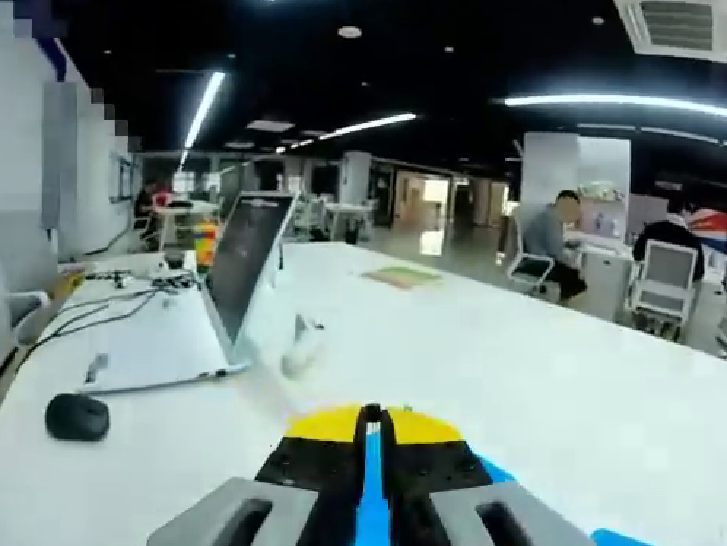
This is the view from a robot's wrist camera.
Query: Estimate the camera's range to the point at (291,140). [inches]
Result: 187.5 inches
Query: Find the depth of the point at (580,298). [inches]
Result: 90.0 inches
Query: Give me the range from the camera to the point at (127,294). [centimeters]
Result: 59.5 centimeters
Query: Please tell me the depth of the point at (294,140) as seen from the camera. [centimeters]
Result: 476.0 centimeters
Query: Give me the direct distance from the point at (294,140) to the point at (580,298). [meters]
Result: 4.680 meters
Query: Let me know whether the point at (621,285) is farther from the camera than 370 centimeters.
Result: no
